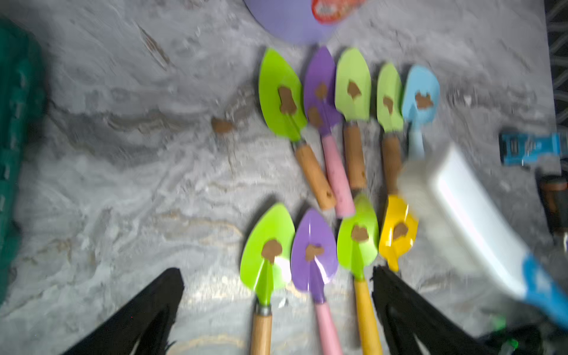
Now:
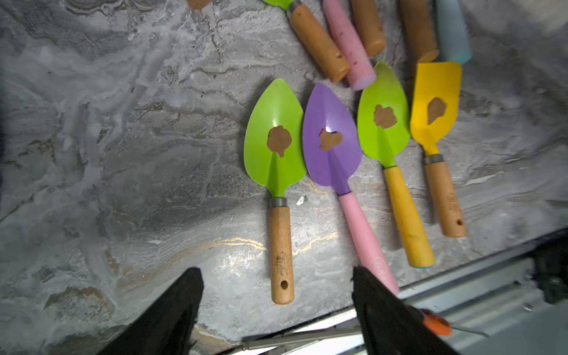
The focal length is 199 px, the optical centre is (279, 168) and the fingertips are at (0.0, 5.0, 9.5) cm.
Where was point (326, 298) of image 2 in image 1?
out of view
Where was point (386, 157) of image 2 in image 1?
[357, 269]
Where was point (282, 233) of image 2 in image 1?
[263, 341]
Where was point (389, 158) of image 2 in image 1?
[359, 270]
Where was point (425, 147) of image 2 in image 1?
[388, 261]
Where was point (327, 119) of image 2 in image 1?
[313, 235]
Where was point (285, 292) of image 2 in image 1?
out of view
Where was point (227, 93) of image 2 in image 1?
[234, 206]
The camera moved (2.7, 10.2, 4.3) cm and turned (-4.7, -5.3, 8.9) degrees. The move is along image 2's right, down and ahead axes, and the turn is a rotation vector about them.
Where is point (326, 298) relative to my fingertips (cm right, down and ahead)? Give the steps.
Same point in image 1: out of view, so can't triangulate
Depth ≈ 22.3 cm
Right of the camera ≈ 5.3 cm
Down from the camera ≈ 13.8 cm
From the fingertips = (right, down, depth) - fingertips = (5.3, 13.8, 22.3) - (0.0, 5.0, 9.5) = (5.3, 8.8, 12.8) cm
If I closed now, would that point be between the fingertips? no
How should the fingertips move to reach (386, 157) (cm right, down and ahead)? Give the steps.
Same point in image 1: (357, 269)
Lens distortion: small, but non-square pixels can throw off triangulation
Depth ≈ 23.3 cm
Right of the camera ≈ 12.5 cm
Down from the camera ≈ -1.1 cm
From the fingertips = (right, down, depth) - fingertips = (12.5, -1.1, 23.3) - (0.0, 5.0, 9.5) = (12.5, -6.1, 13.8) cm
If I closed now, would that point be between the fingertips? no
